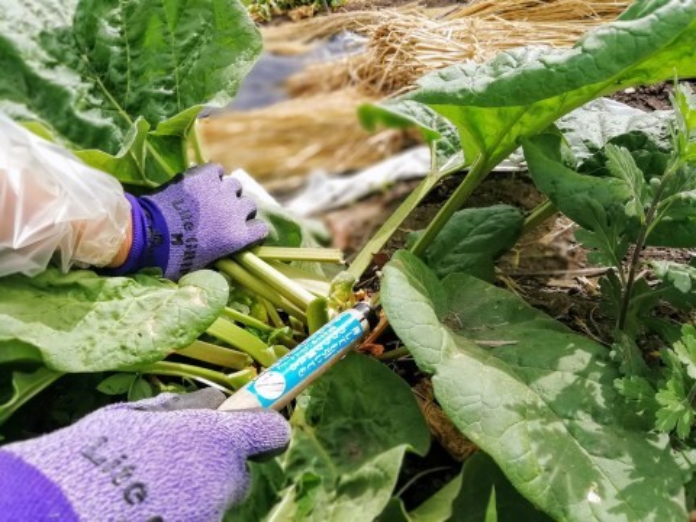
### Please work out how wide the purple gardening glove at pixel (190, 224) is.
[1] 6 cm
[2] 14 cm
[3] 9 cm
[3]

